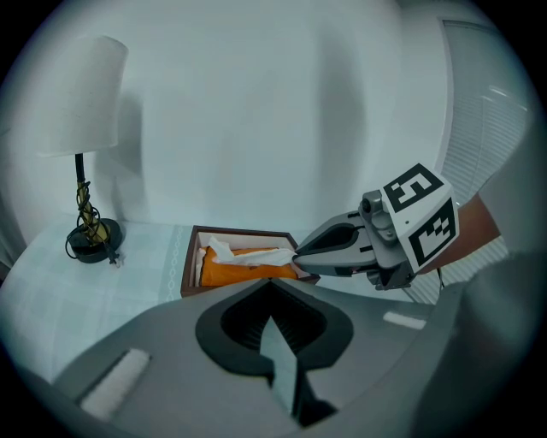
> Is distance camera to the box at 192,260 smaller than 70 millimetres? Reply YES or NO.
NO
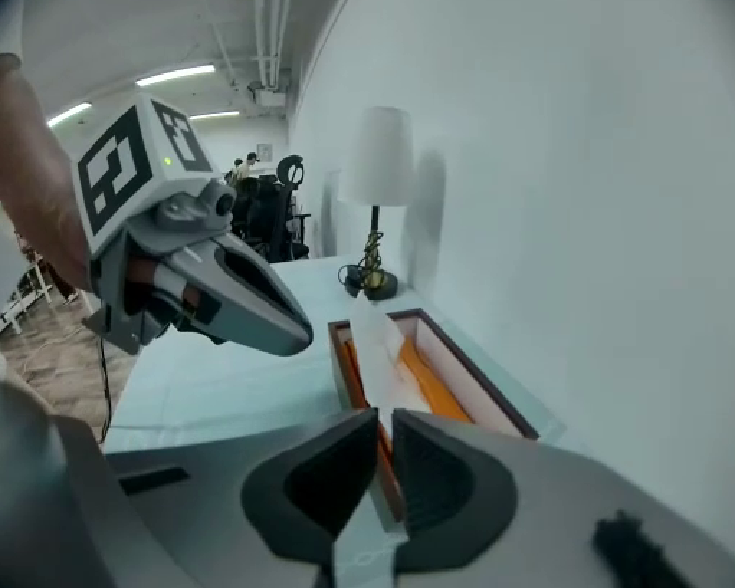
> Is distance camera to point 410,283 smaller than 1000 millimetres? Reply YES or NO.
YES
